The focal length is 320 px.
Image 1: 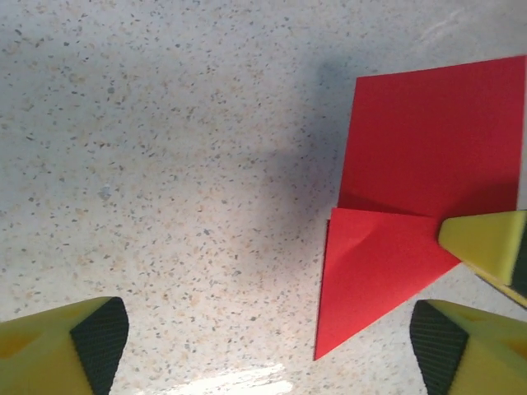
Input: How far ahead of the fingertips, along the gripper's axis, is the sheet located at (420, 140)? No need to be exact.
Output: about 5 in
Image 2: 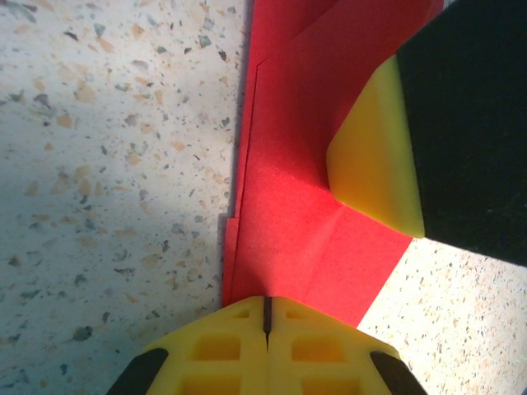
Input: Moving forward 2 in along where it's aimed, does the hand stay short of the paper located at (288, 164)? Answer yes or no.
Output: no
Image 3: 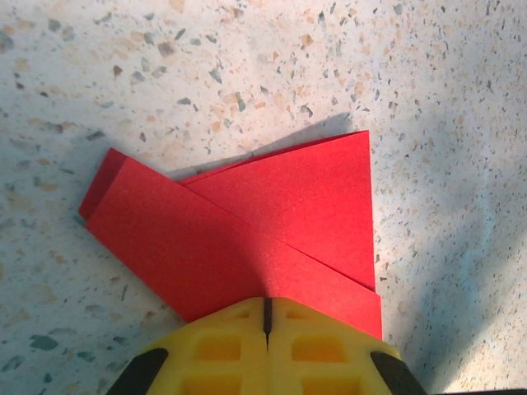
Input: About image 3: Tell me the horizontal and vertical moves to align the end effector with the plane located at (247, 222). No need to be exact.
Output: left: 0 in, up: 1 in
